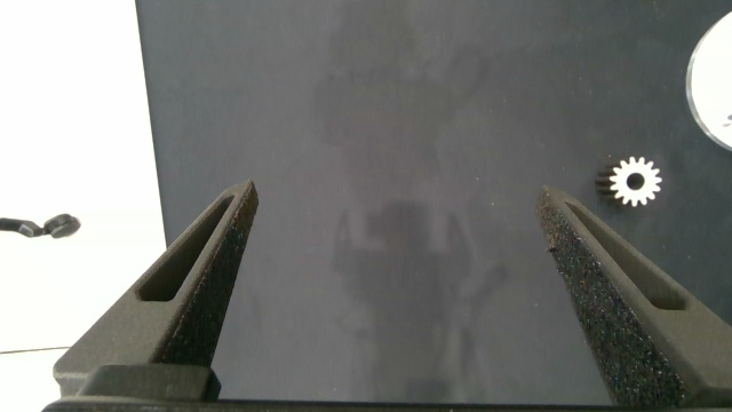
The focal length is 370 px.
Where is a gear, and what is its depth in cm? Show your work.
Pixel: (629, 181)
Edge pixels: (609, 167), (655, 192)
Apparent span = √((655 - 609)² + (192 - 167)²) = 52 px
Physical span ≈ 4.4 cm
Distance from the camera = focal length × physical span / apparent span = 370 × 4.4 / 52 = 31.3 cm
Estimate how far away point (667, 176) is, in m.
0.337
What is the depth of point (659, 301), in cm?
8.3
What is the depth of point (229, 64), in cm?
37.1
